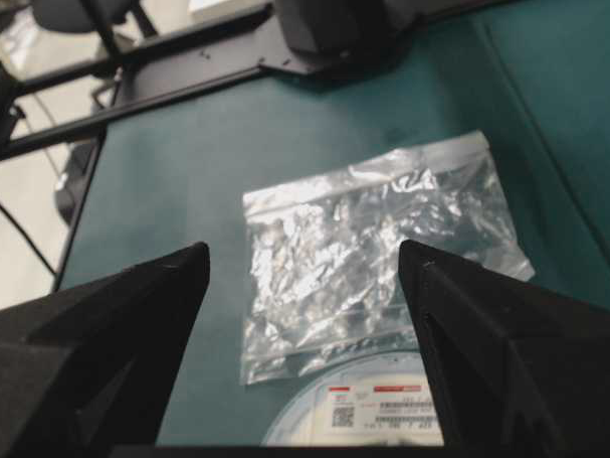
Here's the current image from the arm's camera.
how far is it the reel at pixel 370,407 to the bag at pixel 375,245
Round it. The segment joining the reel at pixel 370,407 and the bag at pixel 375,245 has a length of 0.14 meters.
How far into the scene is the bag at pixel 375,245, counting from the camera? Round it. The depth at the bag at pixel 375,245 is 0.52 meters.
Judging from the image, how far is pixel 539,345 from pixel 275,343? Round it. A string stretched from pixel 539,345 to pixel 275,343 would measure 0.41 meters.
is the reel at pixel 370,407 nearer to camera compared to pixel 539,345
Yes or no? no
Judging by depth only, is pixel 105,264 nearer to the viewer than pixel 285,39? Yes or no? yes
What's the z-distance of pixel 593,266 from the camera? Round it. The photo places pixel 593,266 at a depth of 0.45 meters.
